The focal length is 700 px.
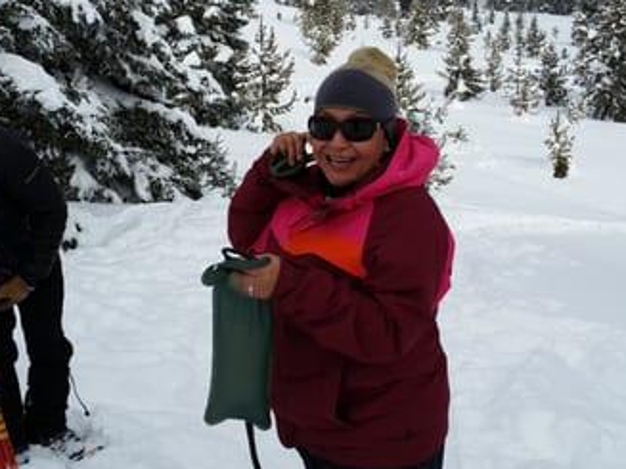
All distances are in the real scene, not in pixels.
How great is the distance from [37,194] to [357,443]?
2356 millimetres

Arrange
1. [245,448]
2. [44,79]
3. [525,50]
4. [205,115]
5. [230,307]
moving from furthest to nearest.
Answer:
[525,50] → [205,115] → [44,79] → [245,448] → [230,307]

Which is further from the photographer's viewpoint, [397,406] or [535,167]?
[535,167]

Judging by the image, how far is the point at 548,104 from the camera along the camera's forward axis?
160ft

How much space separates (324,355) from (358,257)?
351 millimetres

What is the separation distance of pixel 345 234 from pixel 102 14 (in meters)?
9.30

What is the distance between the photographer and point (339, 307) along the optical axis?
1896 mm

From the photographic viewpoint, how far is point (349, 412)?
2.24 metres

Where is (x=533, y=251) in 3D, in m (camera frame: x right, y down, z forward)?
(3.40, 0.26, 10.88)

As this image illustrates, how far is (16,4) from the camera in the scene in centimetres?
791

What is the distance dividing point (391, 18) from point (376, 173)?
81.5 m

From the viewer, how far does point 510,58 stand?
70597mm

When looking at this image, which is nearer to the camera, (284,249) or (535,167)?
(284,249)

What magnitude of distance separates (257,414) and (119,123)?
390 inches

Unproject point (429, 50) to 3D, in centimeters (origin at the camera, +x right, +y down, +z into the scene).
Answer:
(1063, -1675, 6354)

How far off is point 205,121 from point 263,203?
53.4ft

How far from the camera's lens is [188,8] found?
66.7ft

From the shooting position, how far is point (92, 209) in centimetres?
1033

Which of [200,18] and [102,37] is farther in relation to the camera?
[200,18]

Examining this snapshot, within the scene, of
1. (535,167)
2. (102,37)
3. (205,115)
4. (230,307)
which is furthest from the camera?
(535,167)

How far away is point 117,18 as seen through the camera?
10472mm

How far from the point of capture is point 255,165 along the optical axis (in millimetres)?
2522

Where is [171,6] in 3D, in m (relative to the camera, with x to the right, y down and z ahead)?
(-4.15, -6.67, 20.26)
